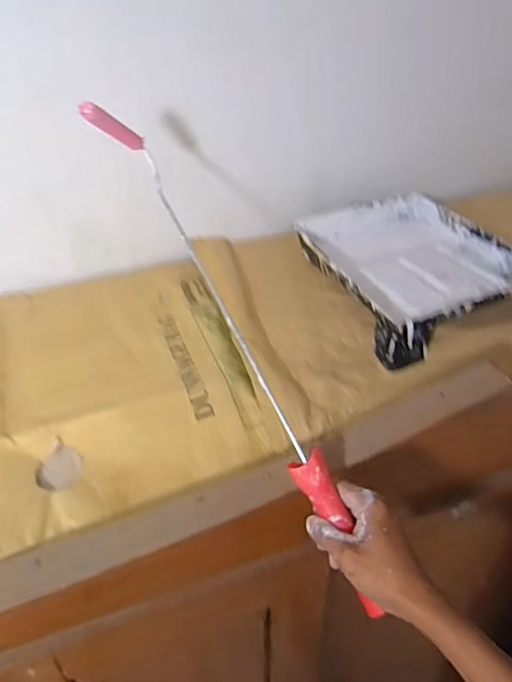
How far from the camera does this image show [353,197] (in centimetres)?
104.7

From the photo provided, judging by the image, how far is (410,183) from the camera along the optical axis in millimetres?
1044

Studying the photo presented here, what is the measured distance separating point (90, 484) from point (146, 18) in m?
0.675

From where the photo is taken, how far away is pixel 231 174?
943mm

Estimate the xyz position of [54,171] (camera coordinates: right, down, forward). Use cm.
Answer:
(-34.8, -29.5, 81.5)

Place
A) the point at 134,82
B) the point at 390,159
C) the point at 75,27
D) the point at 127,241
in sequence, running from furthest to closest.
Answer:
the point at 390,159
the point at 127,241
the point at 134,82
the point at 75,27

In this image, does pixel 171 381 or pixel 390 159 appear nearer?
pixel 171 381

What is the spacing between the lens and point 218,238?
3.167 feet

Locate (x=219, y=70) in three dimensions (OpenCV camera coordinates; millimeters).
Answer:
(-63, -474, 804)

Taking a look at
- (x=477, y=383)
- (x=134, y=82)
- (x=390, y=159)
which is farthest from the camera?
(x=390, y=159)

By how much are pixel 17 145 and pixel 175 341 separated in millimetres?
419

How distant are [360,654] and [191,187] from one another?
1.858 meters

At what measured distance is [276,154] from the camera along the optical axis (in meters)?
0.954

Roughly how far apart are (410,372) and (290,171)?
0.486 m

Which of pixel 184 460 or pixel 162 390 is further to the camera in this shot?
pixel 162 390

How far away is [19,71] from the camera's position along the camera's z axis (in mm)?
703

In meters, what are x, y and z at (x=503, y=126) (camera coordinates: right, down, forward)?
(0.712, -0.623, 1.369)

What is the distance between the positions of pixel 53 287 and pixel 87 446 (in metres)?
0.379

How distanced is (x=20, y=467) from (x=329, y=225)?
703mm

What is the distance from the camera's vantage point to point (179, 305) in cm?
87.8

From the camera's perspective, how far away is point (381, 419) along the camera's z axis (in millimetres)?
650

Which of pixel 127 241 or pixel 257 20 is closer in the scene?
pixel 257 20

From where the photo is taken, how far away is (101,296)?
89.6cm
